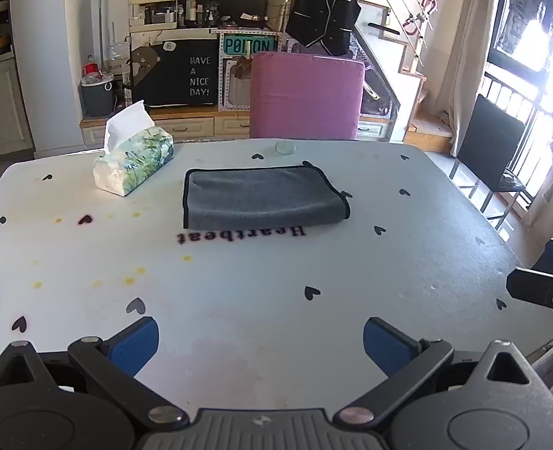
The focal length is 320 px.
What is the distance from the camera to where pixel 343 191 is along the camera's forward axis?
0.683 metres

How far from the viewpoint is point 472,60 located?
232.5cm

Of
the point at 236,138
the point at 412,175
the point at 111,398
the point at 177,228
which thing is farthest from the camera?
the point at 236,138

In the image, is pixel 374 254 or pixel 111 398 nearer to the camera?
pixel 111 398

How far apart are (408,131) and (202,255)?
8.556ft

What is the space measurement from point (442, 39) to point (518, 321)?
3.032m

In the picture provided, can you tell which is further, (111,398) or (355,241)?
(355,241)

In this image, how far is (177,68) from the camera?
196.2cm

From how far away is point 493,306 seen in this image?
0.484 metres

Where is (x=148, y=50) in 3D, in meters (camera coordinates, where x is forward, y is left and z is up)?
(1.833, 0.846, 1.190)

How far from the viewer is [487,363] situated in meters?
0.072

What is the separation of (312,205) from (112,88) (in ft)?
6.935

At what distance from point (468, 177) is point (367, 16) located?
153.9 centimetres

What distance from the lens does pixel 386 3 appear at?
5.933 feet

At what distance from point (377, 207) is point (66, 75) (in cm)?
215.7

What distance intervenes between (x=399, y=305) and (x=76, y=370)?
1.556 feet

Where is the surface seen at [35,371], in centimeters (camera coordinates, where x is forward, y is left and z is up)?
(6.4, 6.7, -4.0)

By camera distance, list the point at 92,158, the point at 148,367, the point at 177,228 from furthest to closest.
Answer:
the point at 92,158 → the point at 177,228 → the point at 148,367

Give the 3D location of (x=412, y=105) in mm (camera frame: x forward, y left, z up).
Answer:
(2428, -1153, 1018)

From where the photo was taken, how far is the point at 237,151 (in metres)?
0.760

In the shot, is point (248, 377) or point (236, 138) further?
point (236, 138)

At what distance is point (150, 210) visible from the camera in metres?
0.568

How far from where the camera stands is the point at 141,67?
1902 mm
